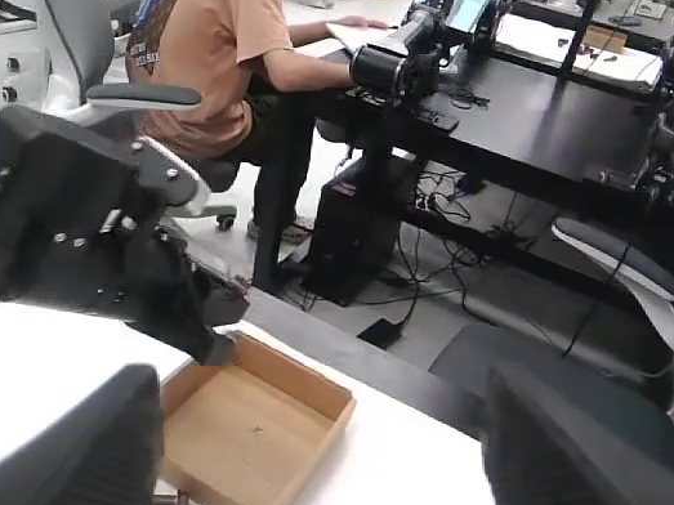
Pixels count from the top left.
Question: Is point (519, 251) nearer to the camera than point (72, 424), or the other way round?
a: point (72, 424)
b: point (519, 251)
Answer: a

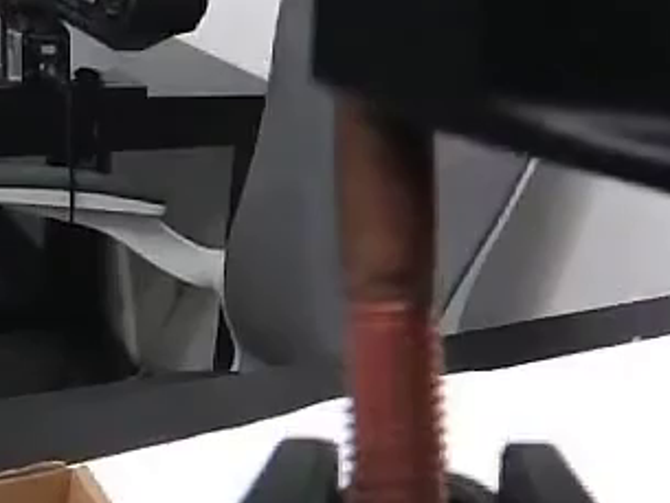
Question: Is the copper bolt at pixel (381, 231) nearer to the camera than point (75, 332), or the other way round?
a: point (75, 332)
b: the copper bolt at pixel (381, 231)
Answer: b

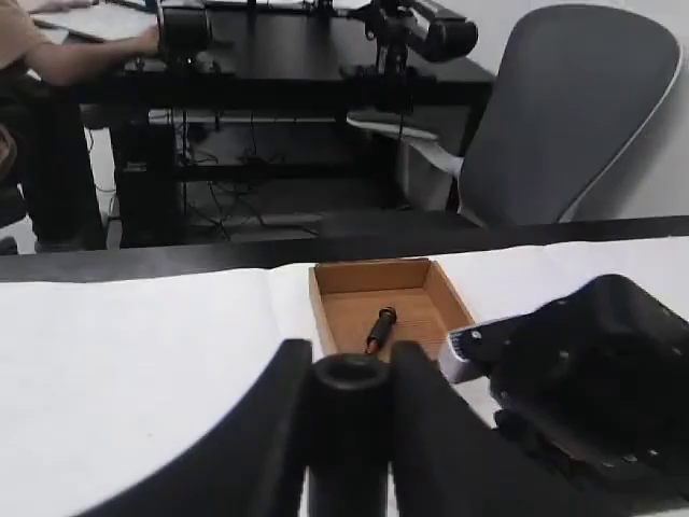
Question: Is point (392, 149) nearer to the camera than point (107, 78), or the other way round?
a: point (392, 149)
b: point (107, 78)
Answer: b

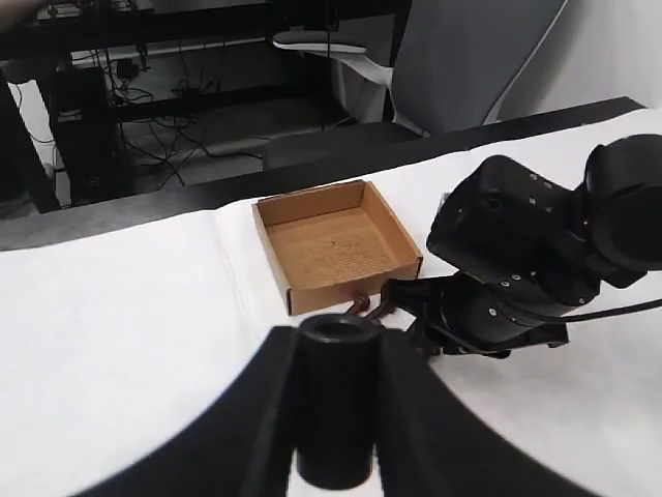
Question: Is the black sleeve at pixel (333, 415) nearer to the camera than the cardboard box at pixel (352, 293), or the other way round?
a: the cardboard box
b: the black sleeve
Answer: b

